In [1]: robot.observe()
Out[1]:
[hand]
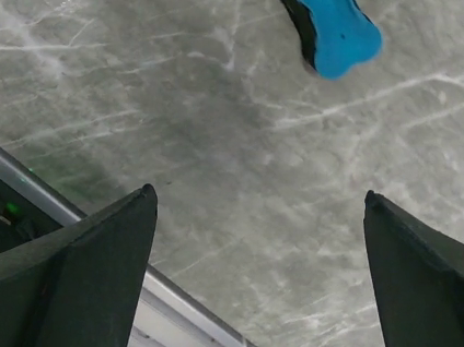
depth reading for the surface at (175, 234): 28 cm
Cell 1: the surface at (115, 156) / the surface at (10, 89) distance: 6 cm
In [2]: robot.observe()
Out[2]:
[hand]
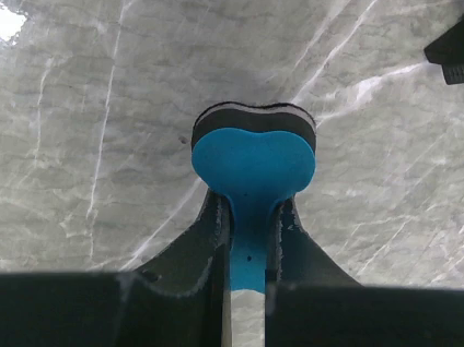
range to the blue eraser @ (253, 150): 12 cm
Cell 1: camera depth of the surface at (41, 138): 23 cm
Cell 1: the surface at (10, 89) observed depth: 21 cm
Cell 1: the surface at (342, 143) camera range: 26 cm
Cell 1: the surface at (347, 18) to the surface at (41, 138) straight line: 17 cm
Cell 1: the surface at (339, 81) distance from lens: 24 cm
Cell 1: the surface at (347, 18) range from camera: 20 cm
